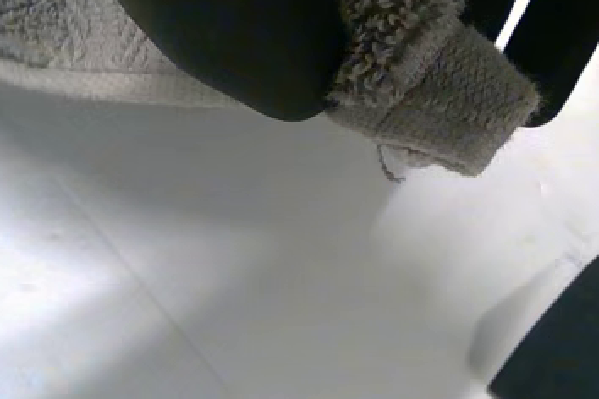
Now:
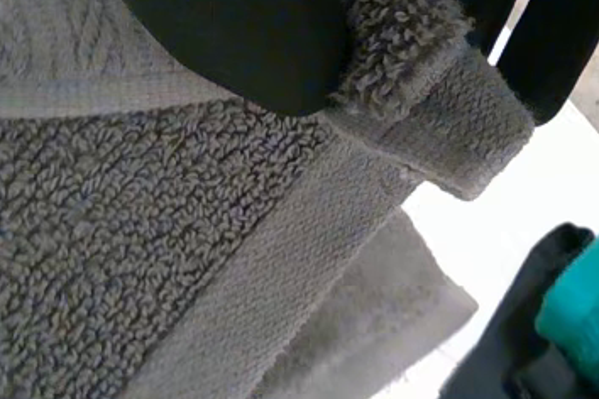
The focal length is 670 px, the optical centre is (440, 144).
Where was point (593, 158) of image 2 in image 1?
out of view
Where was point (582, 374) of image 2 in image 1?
out of view
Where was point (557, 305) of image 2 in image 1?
out of view
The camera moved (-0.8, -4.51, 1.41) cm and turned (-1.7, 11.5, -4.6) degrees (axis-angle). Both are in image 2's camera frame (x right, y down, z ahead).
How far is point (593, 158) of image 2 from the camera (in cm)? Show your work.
In image 1: out of view, so can't triangulate
Depth by eye ~ 57.0 cm
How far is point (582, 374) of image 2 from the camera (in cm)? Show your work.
In image 1: out of view, so can't triangulate
Depth by eye ~ 25.1 cm
